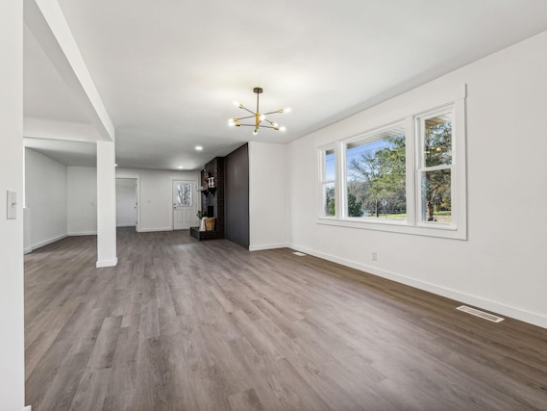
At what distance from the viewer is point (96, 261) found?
527cm

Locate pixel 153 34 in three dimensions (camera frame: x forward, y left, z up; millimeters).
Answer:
(2283, 1003, 1434)

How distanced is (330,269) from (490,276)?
7.13 feet

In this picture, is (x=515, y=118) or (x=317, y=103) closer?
(x=515, y=118)

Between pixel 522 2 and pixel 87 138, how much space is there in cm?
582

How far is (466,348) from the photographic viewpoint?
76.6 inches

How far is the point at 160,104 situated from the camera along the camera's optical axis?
385cm

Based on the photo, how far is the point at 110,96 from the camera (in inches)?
140

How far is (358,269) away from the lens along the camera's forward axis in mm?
4233

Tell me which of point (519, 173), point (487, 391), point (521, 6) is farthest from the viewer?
point (519, 173)

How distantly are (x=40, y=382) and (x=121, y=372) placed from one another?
1.48 feet

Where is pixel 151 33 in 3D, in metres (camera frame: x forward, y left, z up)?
(2.27, 1.01, 1.43)

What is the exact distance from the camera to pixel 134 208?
12.7 meters

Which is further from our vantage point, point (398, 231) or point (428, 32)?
point (398, 231)

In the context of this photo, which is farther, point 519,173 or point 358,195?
point 358,195

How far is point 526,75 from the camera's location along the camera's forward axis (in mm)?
2337

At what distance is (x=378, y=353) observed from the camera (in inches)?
76.3

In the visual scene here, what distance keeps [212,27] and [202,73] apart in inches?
31.9

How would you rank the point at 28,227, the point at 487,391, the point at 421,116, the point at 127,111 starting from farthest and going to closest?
the point at 28,227
the point at 127,111
the point at 421,116
the point at 487,391

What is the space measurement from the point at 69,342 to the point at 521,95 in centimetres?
441

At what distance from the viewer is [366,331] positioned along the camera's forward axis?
7.45 ft

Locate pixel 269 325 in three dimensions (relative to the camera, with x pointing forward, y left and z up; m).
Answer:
(2.42, 0.03, -1.08)

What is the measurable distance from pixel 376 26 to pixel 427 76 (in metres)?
1.22
